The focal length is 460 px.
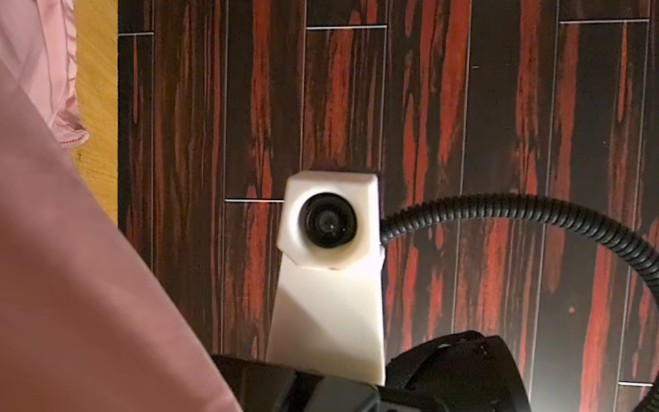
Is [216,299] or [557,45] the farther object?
[557,45]

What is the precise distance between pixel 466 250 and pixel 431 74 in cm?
23.3

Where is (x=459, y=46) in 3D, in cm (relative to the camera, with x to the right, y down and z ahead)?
(16.7, -19.4, 71.8)

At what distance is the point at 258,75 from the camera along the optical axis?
27.30 inches

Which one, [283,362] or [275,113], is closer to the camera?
[283,362]

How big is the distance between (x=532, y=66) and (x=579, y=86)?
66 mm

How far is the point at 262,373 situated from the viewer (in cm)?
17.2

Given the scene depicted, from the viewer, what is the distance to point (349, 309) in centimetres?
18.7

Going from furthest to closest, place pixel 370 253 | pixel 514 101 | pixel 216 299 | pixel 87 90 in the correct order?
1. pixel 514 101
2. pixel 216 299
3. pixel 87 90
4. pixel 370 253

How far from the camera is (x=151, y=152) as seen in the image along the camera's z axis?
2.215 ft

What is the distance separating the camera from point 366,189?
0.564 ft

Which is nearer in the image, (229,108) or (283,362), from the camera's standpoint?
(283,362)

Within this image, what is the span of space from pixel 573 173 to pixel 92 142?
63.5cm

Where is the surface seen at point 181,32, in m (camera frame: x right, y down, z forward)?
(-0.219, -0.233, 0.691)

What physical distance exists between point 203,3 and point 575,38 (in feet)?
1.661

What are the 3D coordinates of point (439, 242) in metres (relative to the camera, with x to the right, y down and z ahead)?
(0.149, 0.053, 0.695)

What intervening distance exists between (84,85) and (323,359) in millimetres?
479

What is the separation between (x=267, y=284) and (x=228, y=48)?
32.4cm

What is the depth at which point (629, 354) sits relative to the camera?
706 mm

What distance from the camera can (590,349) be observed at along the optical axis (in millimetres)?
702

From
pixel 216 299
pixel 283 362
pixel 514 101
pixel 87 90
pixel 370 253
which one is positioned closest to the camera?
pixel 370 253

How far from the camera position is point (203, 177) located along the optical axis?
2.224ft

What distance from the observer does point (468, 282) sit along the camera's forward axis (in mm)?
695
